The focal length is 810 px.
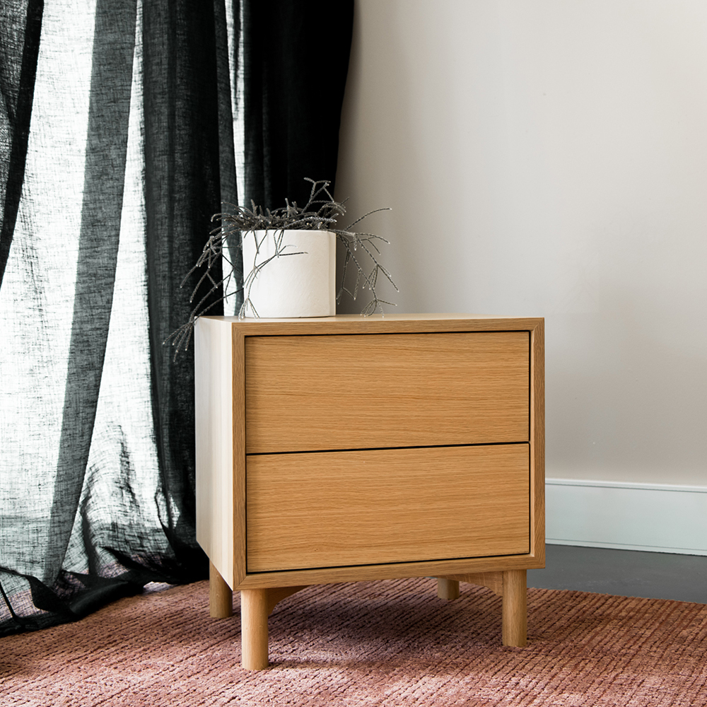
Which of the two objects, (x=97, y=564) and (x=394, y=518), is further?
(x=97, y=564)

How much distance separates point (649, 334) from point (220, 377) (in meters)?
1.07

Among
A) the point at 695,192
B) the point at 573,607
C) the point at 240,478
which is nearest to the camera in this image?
the point at 240,478

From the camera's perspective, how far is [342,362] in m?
1.17

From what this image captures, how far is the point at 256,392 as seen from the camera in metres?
1.14

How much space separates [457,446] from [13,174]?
2.64ft

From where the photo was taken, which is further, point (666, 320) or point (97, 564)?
point (666, 320)

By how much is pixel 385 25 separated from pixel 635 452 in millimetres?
1183

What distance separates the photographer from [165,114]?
5.06ft

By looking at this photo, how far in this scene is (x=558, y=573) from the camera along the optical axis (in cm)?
165

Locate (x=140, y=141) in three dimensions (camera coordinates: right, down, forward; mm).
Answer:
(-409, -408, 1555)

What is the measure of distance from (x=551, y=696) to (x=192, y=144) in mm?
1160

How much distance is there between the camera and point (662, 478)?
182cm

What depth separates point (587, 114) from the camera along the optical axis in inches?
72.2

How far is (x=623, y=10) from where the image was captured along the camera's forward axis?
1.80 metres

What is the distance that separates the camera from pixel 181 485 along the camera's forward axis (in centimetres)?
162

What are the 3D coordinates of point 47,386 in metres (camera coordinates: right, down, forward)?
(-0.52, 0.06, 1.38)

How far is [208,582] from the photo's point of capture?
1.59m

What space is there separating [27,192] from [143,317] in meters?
0.33

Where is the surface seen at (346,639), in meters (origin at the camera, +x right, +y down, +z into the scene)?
(-0.01, 0.46, 1.30)

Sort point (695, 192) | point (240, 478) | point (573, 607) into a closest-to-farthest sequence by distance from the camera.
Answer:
point (240, 478)
point (573, 607)
point (695, 192)

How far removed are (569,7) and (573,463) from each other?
104cm

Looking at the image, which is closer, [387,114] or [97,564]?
[97,564]
